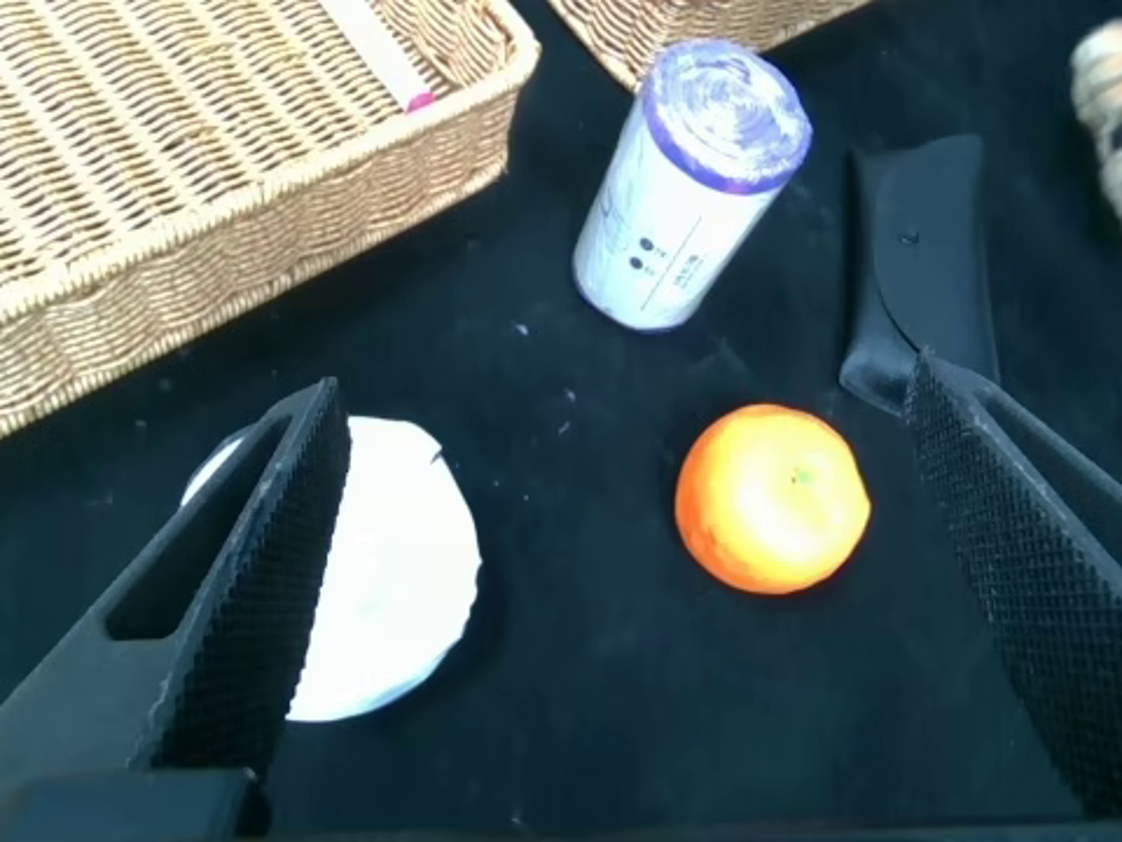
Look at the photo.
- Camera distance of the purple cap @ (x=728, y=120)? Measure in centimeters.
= 26.1
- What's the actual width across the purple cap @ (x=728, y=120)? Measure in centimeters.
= 6.1
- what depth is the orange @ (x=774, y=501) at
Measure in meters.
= 0.281
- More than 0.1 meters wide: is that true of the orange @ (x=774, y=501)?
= no
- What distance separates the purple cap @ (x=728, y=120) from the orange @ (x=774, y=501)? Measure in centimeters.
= 13.7
